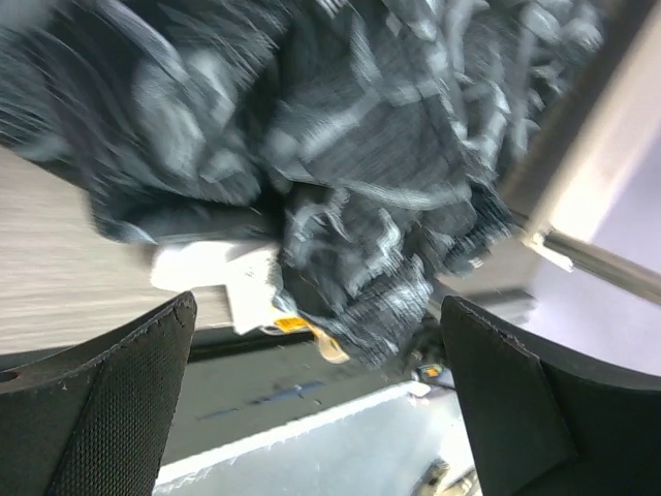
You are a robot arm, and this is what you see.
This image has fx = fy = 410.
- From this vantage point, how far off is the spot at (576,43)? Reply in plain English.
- Relative to the camera, the spot at (576,43) sits at a depth of 435 mm.
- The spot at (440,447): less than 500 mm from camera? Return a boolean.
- false
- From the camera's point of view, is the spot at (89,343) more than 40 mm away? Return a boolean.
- true
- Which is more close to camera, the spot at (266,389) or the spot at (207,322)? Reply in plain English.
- Looking at the spot at (266,389) and the spot at (207,322), the camera sits closer to the spot at (207,322).
